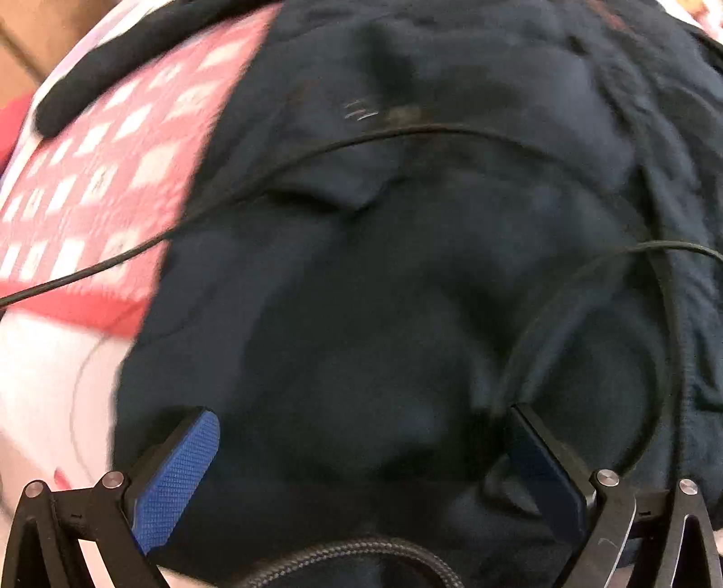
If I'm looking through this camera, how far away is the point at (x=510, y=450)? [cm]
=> Approximately 9 cm.
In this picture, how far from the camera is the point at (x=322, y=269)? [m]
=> Approximately 0.13 m.
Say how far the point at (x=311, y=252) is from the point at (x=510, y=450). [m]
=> Approximately 0.12 m.
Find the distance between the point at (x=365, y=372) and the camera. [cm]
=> Approximately 11 cm.
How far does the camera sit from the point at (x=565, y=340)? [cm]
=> Approximately 11 cm.
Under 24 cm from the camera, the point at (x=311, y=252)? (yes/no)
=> Yes.
